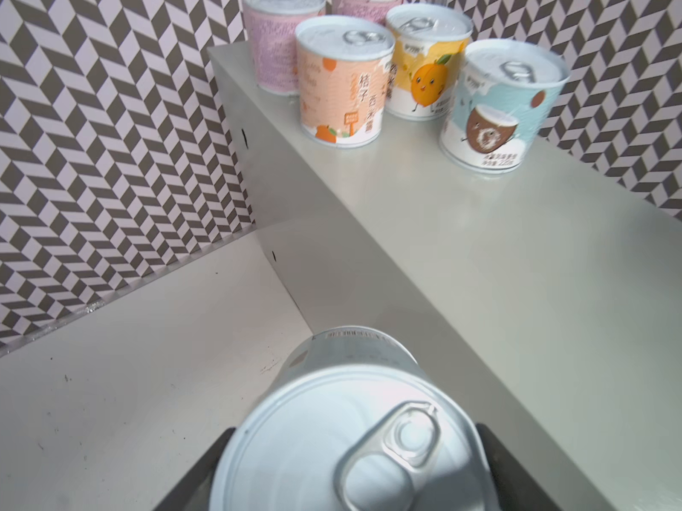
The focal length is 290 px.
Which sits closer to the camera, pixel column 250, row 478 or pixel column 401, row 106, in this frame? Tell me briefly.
The nearer one is pixel column 250, row 478.

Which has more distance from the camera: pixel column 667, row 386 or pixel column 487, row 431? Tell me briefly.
Pixel column 667, row 386 sits farther back.

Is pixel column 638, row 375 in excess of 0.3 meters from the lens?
No

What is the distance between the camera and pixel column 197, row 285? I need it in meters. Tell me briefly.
The depth is 0.574 meters.

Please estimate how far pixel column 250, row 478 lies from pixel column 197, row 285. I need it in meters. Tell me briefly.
Just about 0.573 meters.

